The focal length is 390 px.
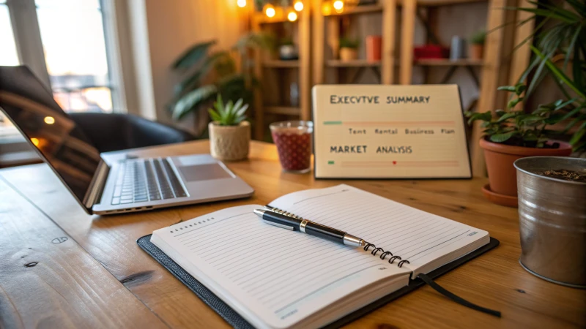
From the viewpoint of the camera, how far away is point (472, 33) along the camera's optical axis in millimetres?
2582

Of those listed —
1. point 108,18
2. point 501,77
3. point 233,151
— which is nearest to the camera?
point 233,151

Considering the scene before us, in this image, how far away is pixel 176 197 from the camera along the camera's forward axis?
76 cm

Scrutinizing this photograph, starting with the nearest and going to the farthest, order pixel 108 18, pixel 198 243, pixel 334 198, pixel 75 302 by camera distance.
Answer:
pixel 75 302 → pixel 198 243 → pixel 334 198 → pixel 108 18

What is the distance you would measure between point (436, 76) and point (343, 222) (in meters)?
2.56

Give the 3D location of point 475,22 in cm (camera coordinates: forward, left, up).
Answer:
(258, -120, 94)

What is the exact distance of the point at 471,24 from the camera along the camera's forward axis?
2.60 metres

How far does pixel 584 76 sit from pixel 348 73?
1.87 metres

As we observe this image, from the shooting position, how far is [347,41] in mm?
2900

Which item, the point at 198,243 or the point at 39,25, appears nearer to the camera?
the point at 198,243

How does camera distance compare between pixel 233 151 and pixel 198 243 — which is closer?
pixel 198 243

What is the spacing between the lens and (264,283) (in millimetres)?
436

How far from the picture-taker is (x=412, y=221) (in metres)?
0.62

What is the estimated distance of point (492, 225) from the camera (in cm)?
65

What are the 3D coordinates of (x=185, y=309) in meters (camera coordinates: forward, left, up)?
(0.43, 0.12, -0.16)

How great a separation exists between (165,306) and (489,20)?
237cm

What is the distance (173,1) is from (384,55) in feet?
5.36

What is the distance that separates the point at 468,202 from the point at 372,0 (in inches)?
90.2

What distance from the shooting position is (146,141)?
1.87m

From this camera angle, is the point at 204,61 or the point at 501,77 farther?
the point at 204,61

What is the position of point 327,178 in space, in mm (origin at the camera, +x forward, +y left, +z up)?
(917, -80, -32)

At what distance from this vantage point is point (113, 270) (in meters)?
0.51

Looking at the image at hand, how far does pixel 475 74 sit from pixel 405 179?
213 cm
